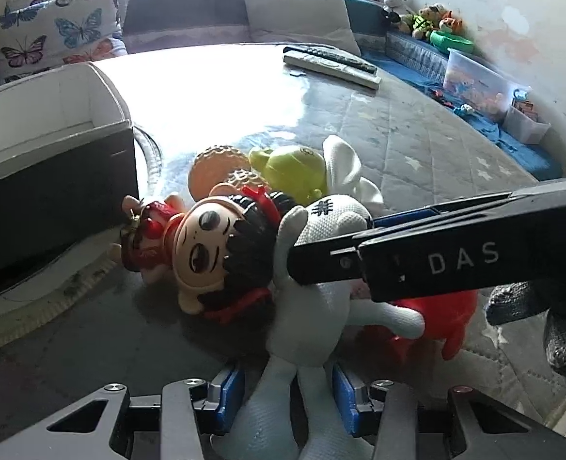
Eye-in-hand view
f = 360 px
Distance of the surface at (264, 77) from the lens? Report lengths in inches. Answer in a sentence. I'd estimate 18.7 inches.
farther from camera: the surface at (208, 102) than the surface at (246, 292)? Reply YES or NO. YES
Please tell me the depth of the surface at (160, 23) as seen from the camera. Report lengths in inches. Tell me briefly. Somewhere near 59.7 inches.
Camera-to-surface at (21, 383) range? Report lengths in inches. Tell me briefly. 5.3 inches from the camera.
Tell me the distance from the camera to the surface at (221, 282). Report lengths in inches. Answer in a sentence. The surface at (221, 282) sits about 6.2 inches away.
